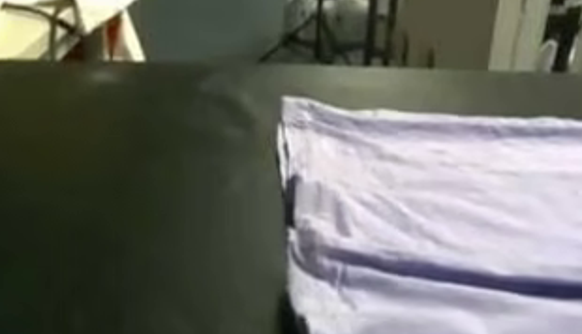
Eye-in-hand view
* **depth offset the spot at (460, 145) relative to the spot at (290, 310):** 6.7 inches
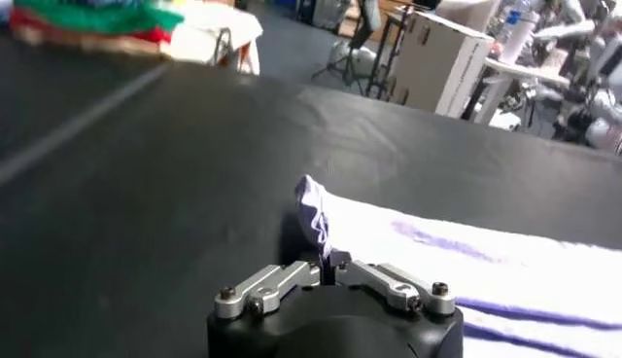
* **depth offset the spot at (114, 46) relative to the spot at (83, 98):** 5.7 inches
